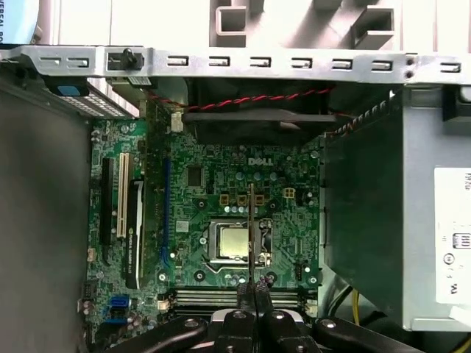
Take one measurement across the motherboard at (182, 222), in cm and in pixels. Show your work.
Real span ≈ 24.4 cm
Opposite edges: (89, 221), (318, 225)
Span in the image = √((318 − 89)² + (225 − 221)²) = 229 px
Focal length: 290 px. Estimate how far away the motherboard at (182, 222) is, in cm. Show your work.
Distance = focal length × real span ÷ span in the image = 290 × 24.4 ÷ 229 = 30.9 cm
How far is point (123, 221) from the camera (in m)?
0.294
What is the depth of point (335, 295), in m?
0.311
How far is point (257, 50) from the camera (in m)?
0.155
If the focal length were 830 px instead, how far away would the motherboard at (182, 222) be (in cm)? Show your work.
Distance = focal length × real span ÷ span in the image = 830 × 24.4 ÷ 229 = 88.4 cm
